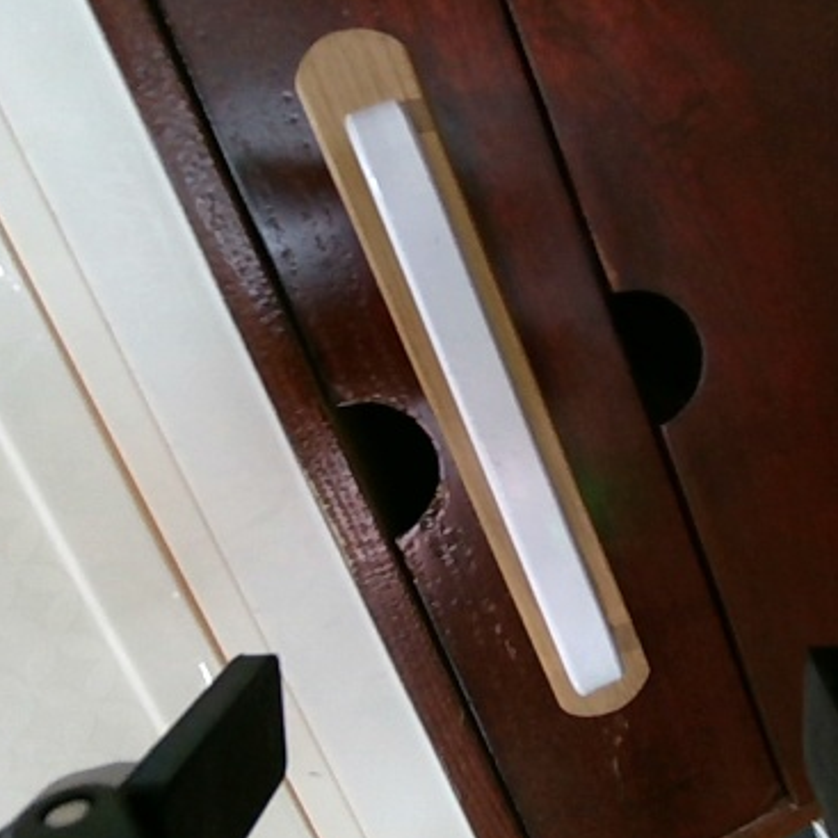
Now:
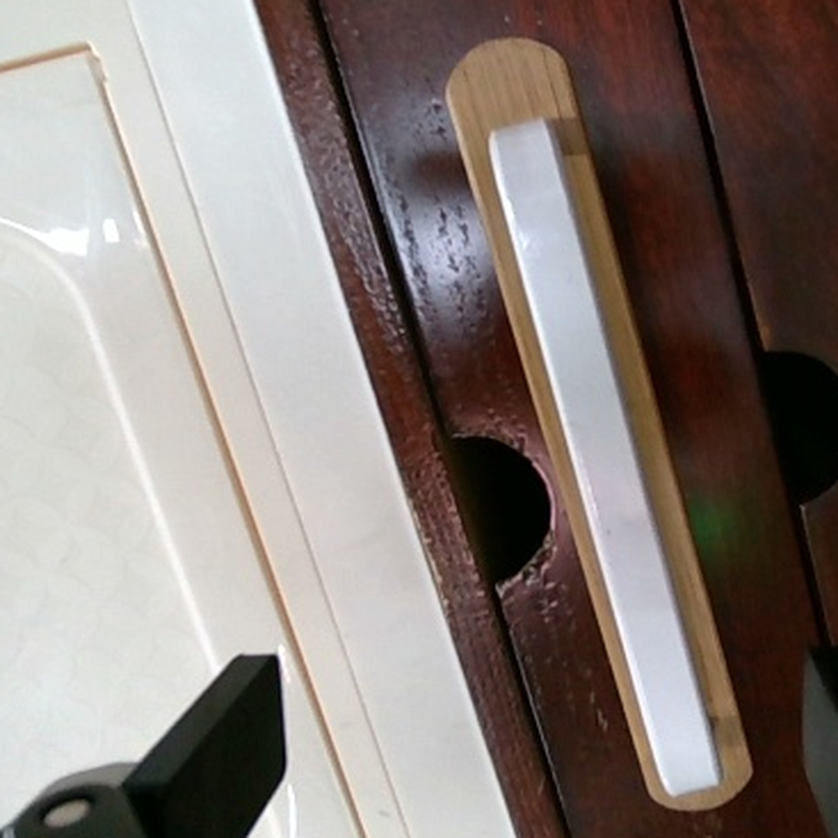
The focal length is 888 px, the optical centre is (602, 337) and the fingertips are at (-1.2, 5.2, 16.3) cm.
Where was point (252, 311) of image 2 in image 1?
[125, 310]
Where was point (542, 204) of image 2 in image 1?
[404, 180]
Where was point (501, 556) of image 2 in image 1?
[394, 508]
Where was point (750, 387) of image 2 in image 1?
[605, 327]
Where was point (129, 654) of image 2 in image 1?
[31, 666]
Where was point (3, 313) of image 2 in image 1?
out of view
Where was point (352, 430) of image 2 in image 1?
[241, 413]
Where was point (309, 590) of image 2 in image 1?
[215, 572]
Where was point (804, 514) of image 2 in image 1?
[665, 433]
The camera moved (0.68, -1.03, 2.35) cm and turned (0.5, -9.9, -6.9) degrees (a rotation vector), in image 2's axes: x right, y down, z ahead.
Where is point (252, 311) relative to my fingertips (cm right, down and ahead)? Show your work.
In image 1: (125, 310)
Lens distortion: small
Without the rotation = (125, 310) rotated by (-0.5, 9.9, 6.9) degrees = (313, 275)
Shift in x = 313 - 252 = 61 px
Pixels from centre = 313 - 602 = -289 px
Depth = (focal length * move right - pixels from centre * move ahead) / shift = (888 * 0.68 - (-289) * 2.35) / 61 = (603.84 - (-679.15)) / 61 = 1282.99 / 61 = 21.0 cm
Right of the camera = (x - centre x) * depth / focal length = (252 - 602) * 21.0 / 888 = -8.3 cm
Down from the camera = (y - centre y) * depth / focal length = (311 - 337) * 21.0 / 888 = -0.6 cm
From the fingertips = (right, down, depth) - fingertips = (-8.3, -0.6, 21.0) - (-1.2, 5.2, 16.3) = (-7.1, -5.8, 4.7) cm
Between the fingers? no
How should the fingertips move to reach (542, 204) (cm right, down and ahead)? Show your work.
In image 1: (404, 180)
Lens distortion: small
Without the rotation = (404, 180) rotated by (-0.5, 9.9, 6.9) degrees = (580, 178)
Shift in x = 580 - 542 = 38 px
Pixels from centre = 580 - 602 = -22 px
Depth = (focal length * move right - pixels from centre * move ahead) / shift = (888 * 0.68 - (-22) * 2.35) / 38 = (603.84 - (-51.7)) / 38 = 655.54 / 38 = 17.3 cm
Right of the camera = (x - centre x) * depth / focal length = (542 - 602) * 17.3 / 888 = -1.2 cm
Down from the camera = (y - centre y) * depth / focal length = (204 - 337) * 17.3 / 888 = -2.6 cm
From the fingertips = (right, down, depth) - fingertips = (-1.2, -2.6, 17.3) - (-1.2, 5.2, 16.3) = (0.0, -7.8, 1.0) cm
Between the fingers? no
